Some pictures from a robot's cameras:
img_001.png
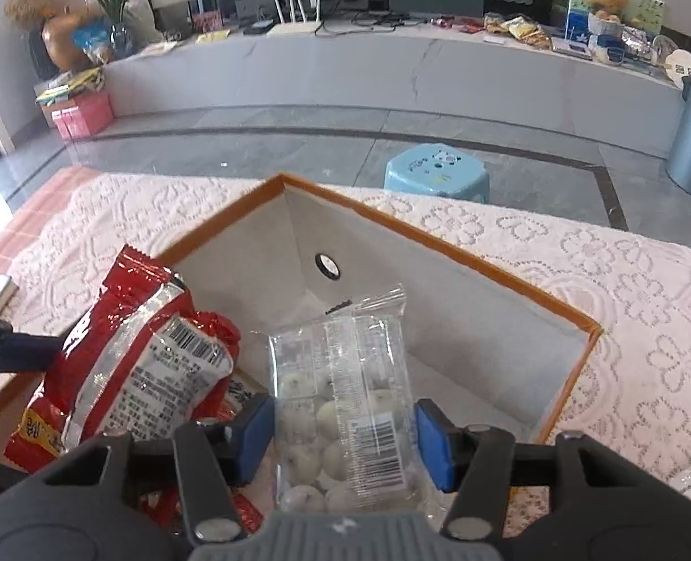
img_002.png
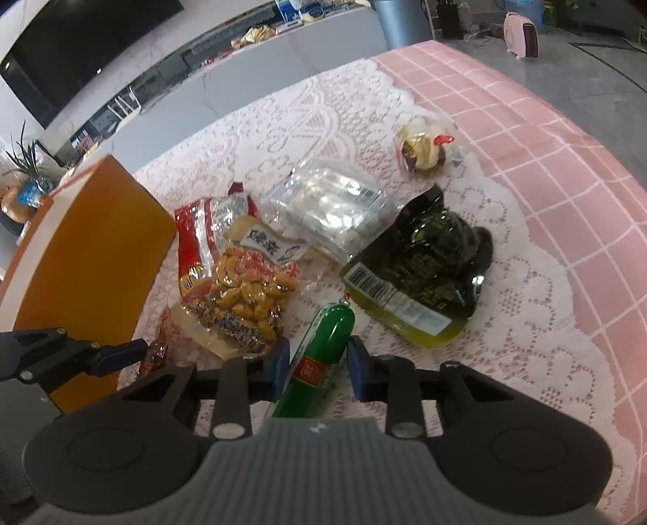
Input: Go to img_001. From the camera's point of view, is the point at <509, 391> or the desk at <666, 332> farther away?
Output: the desk at <666, 332>
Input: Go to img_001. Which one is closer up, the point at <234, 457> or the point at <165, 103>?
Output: the point at <234, 457>
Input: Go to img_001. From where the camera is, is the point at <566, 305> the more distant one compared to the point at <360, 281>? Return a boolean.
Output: false
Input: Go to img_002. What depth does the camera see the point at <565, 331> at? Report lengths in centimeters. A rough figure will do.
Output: 13 cm
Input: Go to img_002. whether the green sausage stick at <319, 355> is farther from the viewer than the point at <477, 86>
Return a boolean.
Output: false
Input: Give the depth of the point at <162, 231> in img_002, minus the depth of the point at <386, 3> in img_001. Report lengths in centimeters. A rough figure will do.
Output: -118 cm
